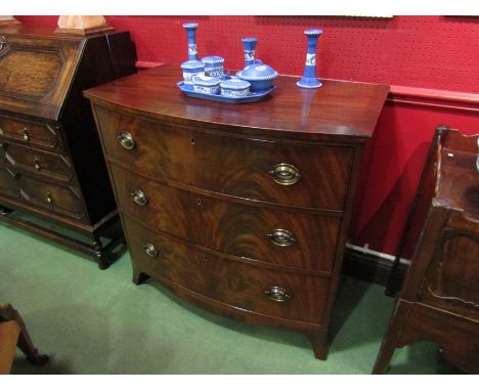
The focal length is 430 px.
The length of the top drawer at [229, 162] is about 0.84 metres.
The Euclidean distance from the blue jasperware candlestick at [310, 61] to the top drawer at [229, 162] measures 0.54 metres.
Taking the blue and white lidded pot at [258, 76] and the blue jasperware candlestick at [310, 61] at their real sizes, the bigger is the blue jasperware candlestick.
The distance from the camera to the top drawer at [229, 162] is 1.46 metres.
